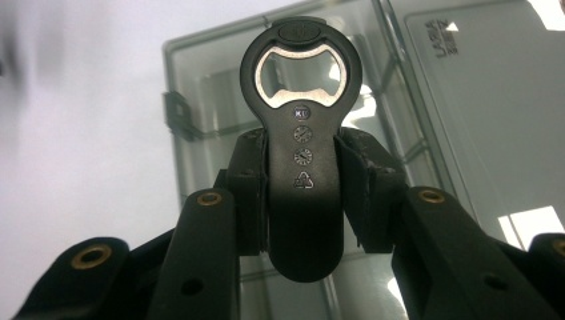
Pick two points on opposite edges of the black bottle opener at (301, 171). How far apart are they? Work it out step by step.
True size ≈ 8.6 cm
Edge pixels: (301, 18), (301, 280)
Apparent size = 280 − 18 = 262 px
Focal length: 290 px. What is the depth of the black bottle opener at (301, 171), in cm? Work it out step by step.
Distance from the camera = focal length × true size ÷ apparent size = 290 × 8.6 ÷ 262 = 9.5 cm
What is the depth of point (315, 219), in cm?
8.7
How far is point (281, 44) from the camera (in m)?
0.098
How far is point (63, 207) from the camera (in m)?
0.213
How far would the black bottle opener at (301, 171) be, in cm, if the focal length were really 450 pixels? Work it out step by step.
Distance from the camera = focal length × true size ÷ apparent size = 450 × 8.6 ÷ 262 = 14.8 cm
